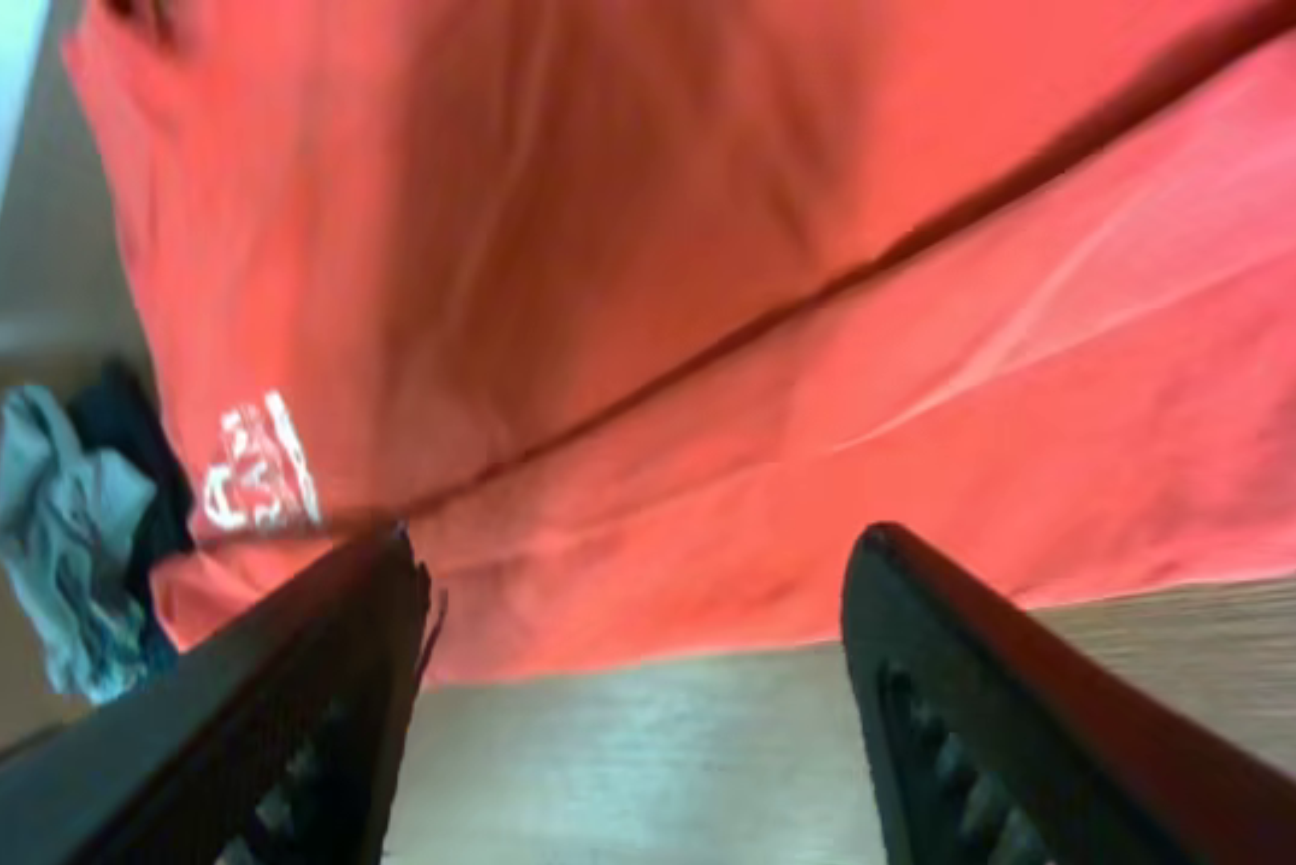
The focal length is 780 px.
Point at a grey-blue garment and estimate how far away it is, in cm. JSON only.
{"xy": [71, 492], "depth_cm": 56.3}
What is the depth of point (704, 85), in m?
0.23
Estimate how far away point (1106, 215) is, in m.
0.17
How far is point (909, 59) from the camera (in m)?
0.19
